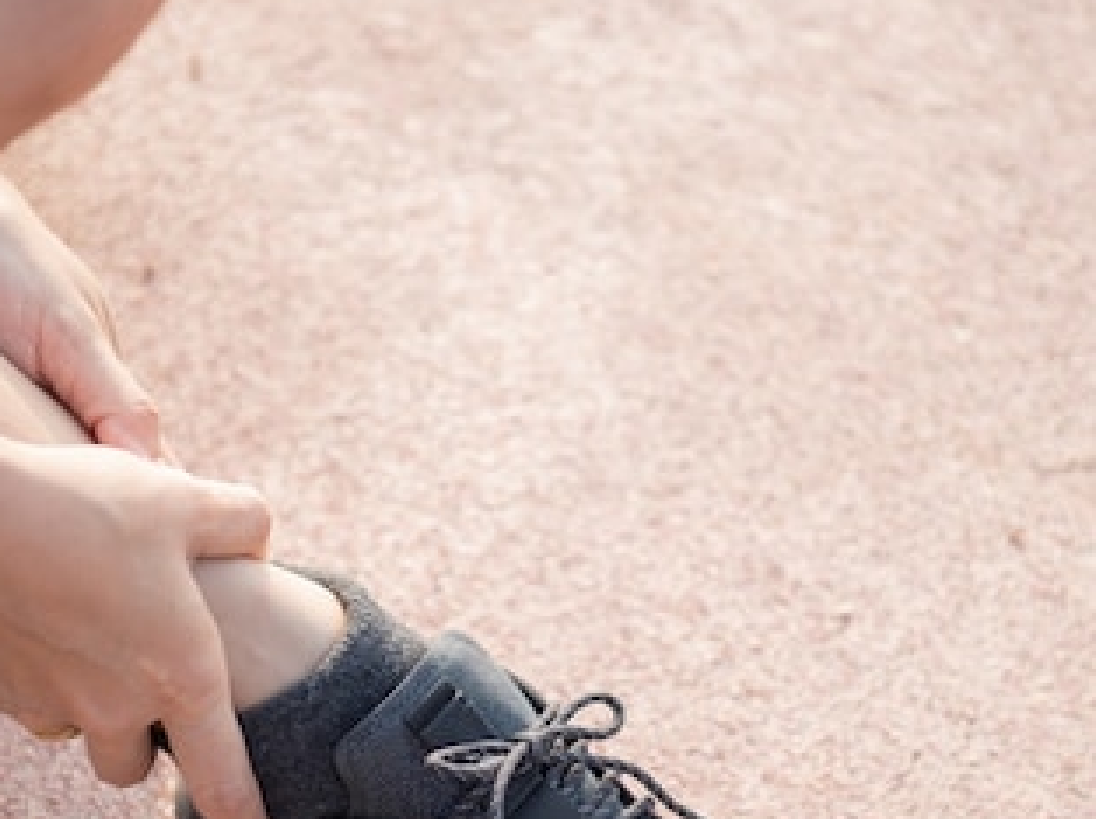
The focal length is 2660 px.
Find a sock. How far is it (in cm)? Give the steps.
Location: (327, 708)
Edges: (271, 817), (379, 607)
Size in the image = √((379 - 271)² + (817 - 607)²) = 236 px
Physical size ≈ 7.2 cm
Depth = focal length · physical size / size in the image = 2660 · 7.2 / 236 = 81.2 cm
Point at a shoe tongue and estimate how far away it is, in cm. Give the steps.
Location: (428, 726)
Edges: (351, 817), (491, 659)
Size in the image = √((491 - 351)² + (817 - 659)²) = 211 px
Physical size ≈ 6.4 cm
Depth = focal length · physical size / size in the image = 2660 · 6.4 / 211 = 80.7 cm
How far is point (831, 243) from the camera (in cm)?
107.6
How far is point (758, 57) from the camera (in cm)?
114.3
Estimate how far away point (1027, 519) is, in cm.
99.3
